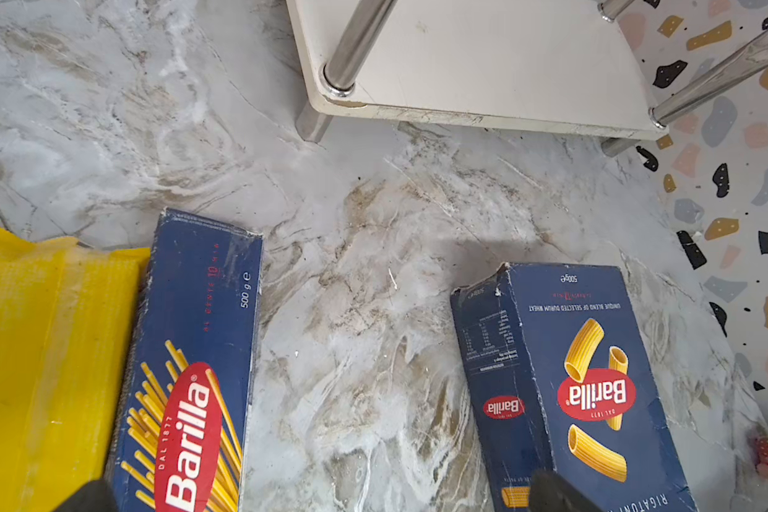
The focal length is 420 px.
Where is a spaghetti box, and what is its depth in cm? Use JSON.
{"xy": [553, 353], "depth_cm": 31.3}
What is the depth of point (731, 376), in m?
0.517
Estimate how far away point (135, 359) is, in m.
0.238
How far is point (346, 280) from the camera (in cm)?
34.5
